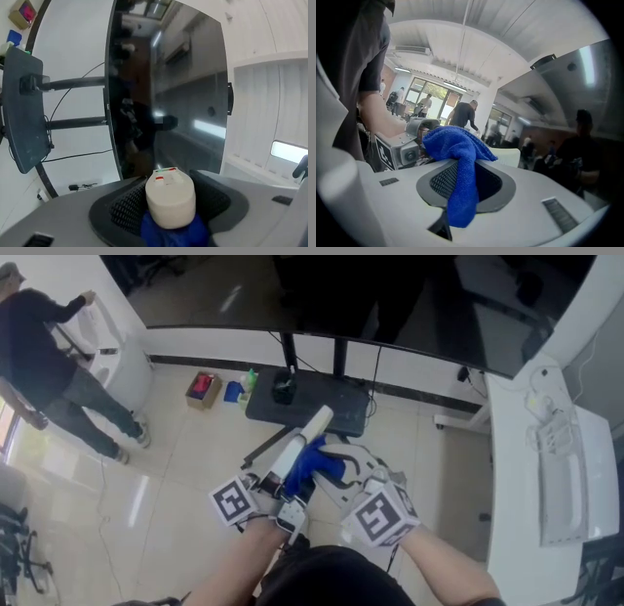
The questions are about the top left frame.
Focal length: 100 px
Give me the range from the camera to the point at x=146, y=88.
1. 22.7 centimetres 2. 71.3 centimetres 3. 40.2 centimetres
3. 40.2 centimetres
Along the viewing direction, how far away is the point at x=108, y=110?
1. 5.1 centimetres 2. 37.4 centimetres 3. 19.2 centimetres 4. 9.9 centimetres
2. 37.4 centimetres
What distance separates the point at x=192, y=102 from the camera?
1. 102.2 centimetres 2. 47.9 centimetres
2. 47.9 centimetres
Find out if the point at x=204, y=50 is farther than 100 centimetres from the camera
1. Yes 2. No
2. No
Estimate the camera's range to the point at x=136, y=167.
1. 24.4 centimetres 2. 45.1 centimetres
2. 45.1 centimetres
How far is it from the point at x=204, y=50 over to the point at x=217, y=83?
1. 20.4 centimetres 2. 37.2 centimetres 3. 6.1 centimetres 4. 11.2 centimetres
1. 20.4 centimetres
